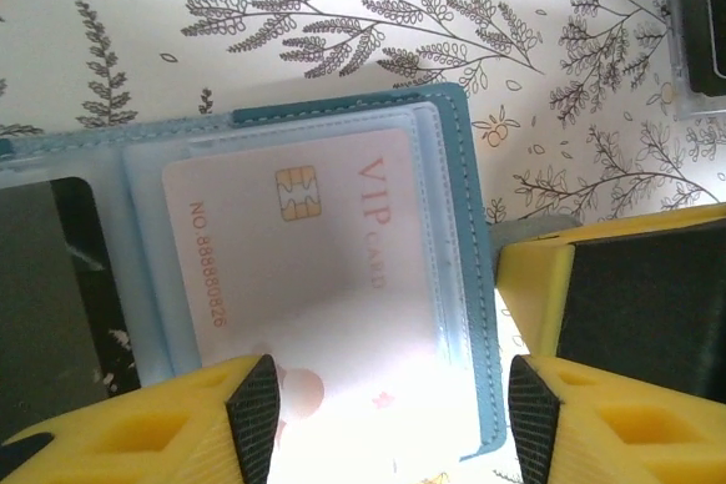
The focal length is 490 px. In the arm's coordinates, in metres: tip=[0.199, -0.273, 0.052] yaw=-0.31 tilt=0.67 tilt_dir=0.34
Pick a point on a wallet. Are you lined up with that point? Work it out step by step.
Wallet: at (311, 235)
Spot straight below the gripper: (345, 343)
Error right in the image ≈ -0.007 m
Error up in the image ≈ 0.026 m
Image right, in the arm's axes = (cos(yaw), sin(yaw)) = (cos(-0.31), sin(-0.31)) = (0.952, -0.305)
Image up, in the arm's axes = (-sin(yaw), cos(yaw)) = (0.305, 0.952)
Move = error right × image right + error up × image up = -0.007 × (0.952, -0.305) + 0.026 × (0.305, 0.952) = (0.001, 0.027) m
New position = tip + move = (0.199, -0.273) + (0.001, 0.027) = (0.200, -0.246) m
Length of the move = √(0.001² + 0.027²) = 0.027 m
Lined up (within 0.02 m)? 0.027 ≥ 0.02, so no
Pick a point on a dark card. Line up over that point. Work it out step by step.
Dark card: at (55, 341)
Spot straight below the gripper: (345, 343)
Error right in the image ≈ -0.057 m
Error up in the image ≈ 0.009 m
Image right, in the arm's axes = (cos(yaw), sin(yaw)) = (cos(-0.31), sin(-0.31)) = (0.952, -0.305)
Image up, in the arm's axes = (-sin(yaw), cos(yaw)) = (0.305, 0.952)
Move = error right × image right + error up × image up = -0.057 × (0.952, -0.305) + 0.009 × (0.305, 0.952) = (-0.052, 0.026) m
New position = tip + move = (0.199, -0.273) + (-0.052, 0.026) = (0.147, -0.247) m
Length of the move = √((-0.052)² + 0.026²) = 0.058 m
Lined up before the move (within 0.02 m)? 0.058 ≥ 0.02, so no
